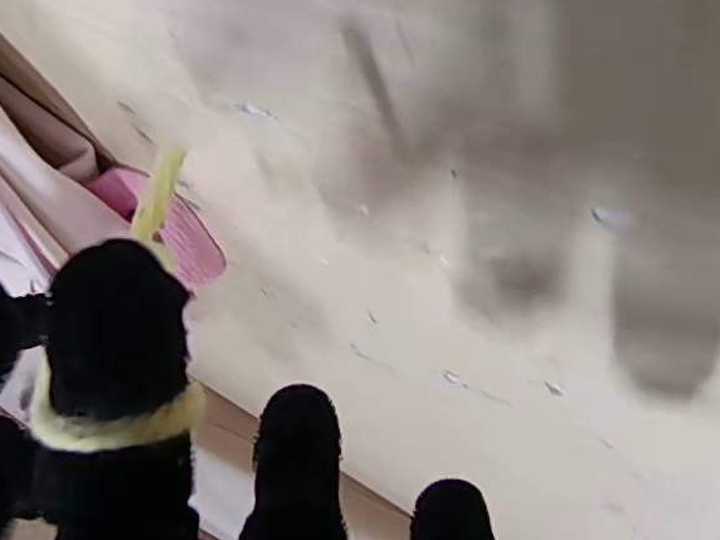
> From where the camera sits, does the surface at (538, 8) lie nearer than the surface at (599, 483)? True or false?
True.
> How far back is the surface at (577, 490) relative to the surface at (648, 485), as seen by the camera? I need it in meters.
0.05
> how far away is the surface at (577, 490) from the surface at (599, 483)
I need it in meters.
0.02
> Let me know the depth of the surface at (623, 179). I need it in meters.
0.12
> Estimate the distance from the camera to the surface at (692, 539). I need it in meters.
0.24
> Quick sanity check: the surface at (306, 270) more than 0.53 m out from the camera? True or false?
False.
> Distance, the surface at (692, 539) to the surface at (648, 485)? I need it in meters.
0.04
> Please compute the straight-line distance between the surface at (538, 8) and the surface at (306, 270). I need it in meters.
0.16
